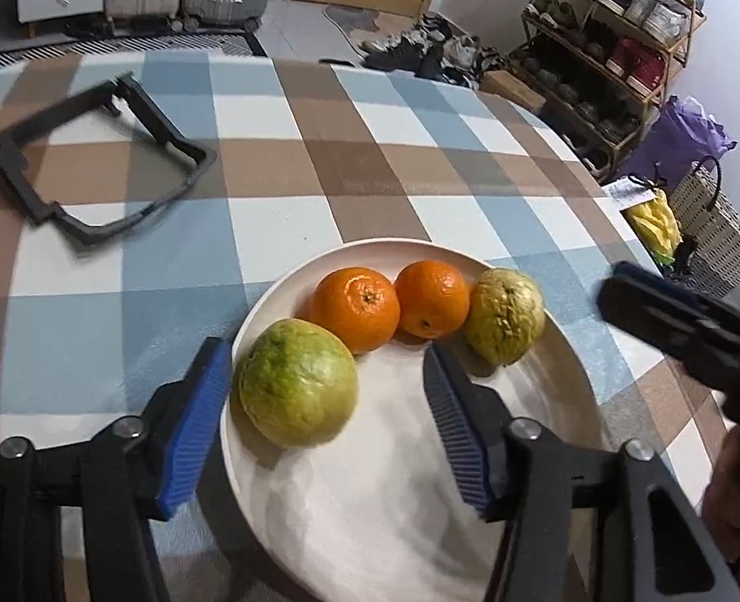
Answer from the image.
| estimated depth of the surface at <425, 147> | 34.4 cm |
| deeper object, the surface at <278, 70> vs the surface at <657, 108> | the surface at <657, 108> |
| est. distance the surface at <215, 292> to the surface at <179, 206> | 6.4 cm |
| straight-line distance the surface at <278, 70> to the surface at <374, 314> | 29.3 cm |
